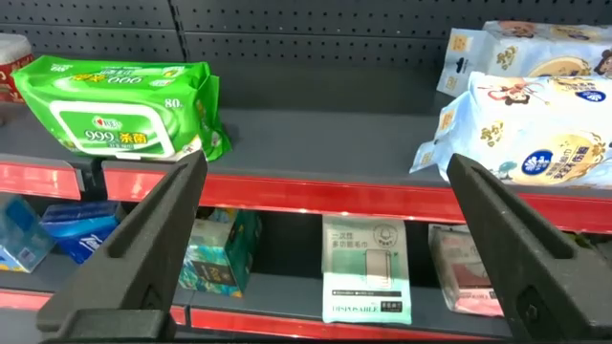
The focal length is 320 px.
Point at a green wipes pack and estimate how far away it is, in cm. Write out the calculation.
Pixel: (126, 110)
Edge pixels: (28, 105), (216, 112)
Span in pixels = sqrt((216 - 28)^2 + (112 - 105)^2) = 188 px
Real span ≈ 19.3 cm
Distance = focal length * real span / span in pixels = 320 * 19.3 / 188 = 32.9 cm
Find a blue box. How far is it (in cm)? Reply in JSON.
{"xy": [26, 243], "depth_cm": 67.8}
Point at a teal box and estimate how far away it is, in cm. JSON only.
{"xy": [217, 262], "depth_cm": 56.5}
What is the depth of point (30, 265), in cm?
70.0
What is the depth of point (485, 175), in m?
0.11
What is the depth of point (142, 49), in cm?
58.7
